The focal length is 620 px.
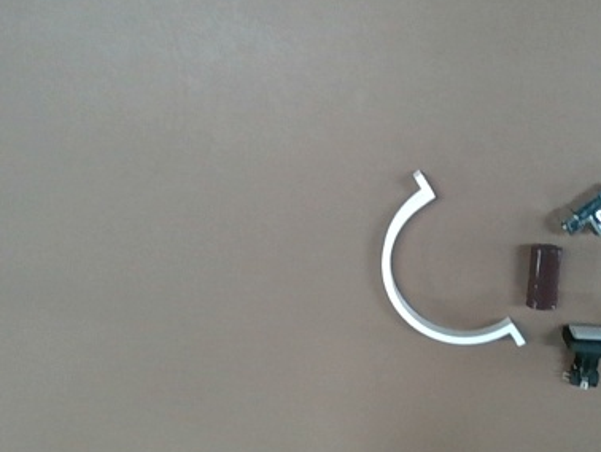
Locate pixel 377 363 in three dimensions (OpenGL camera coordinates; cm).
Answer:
(8.2, -14.5, -63.7)

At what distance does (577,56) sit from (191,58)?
0.365m

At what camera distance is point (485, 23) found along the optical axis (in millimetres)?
567

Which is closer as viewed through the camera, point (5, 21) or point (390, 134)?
point (390, 134)

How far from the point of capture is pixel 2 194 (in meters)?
0.677

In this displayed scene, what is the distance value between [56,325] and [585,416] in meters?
0.576

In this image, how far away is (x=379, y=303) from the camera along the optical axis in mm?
626

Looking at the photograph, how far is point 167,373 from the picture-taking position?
2.228 feet

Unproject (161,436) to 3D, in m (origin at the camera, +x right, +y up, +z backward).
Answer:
(-0.154, -0.237, -0.694)

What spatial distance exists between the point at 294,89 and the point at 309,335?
247mm

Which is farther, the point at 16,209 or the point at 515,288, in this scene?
the point at 16,209

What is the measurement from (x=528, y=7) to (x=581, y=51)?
2.50 inches

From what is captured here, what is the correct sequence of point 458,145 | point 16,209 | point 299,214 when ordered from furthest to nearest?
point 16,209 > point 299,214 > point 458,145

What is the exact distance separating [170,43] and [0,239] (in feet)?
0.904

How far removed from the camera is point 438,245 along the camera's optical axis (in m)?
0.607

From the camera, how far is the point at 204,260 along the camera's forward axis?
651 mm

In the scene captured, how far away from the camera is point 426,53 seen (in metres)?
0.581

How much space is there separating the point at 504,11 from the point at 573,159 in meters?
0.152

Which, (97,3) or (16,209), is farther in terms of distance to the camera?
(16,209)

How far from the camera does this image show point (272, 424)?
66.9 centimetres

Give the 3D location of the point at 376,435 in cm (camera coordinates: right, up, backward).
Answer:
(8.2, -22.8, -65.1)

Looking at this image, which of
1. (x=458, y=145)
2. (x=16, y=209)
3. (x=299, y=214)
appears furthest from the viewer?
(x=16, y=209)

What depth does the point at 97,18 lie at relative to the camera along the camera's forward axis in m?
0.630
